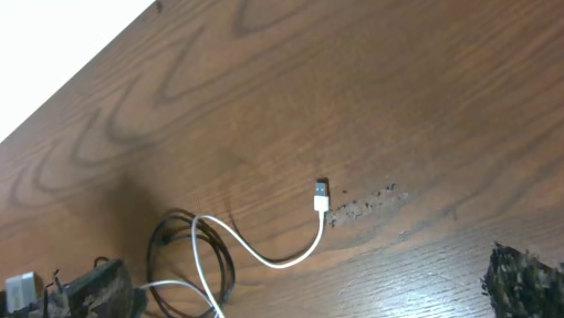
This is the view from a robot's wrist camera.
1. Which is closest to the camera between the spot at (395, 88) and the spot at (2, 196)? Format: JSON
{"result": "spot at (395, 88)"}
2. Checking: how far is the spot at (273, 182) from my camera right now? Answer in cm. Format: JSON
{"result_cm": 37.2}
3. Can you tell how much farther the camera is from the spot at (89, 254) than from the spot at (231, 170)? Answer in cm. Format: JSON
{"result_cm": 14.1}
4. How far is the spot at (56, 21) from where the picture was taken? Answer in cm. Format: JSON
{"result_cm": 41.0}
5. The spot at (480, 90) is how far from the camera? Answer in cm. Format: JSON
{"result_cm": 27.2}
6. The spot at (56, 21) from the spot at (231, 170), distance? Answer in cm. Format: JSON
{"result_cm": 25.7}
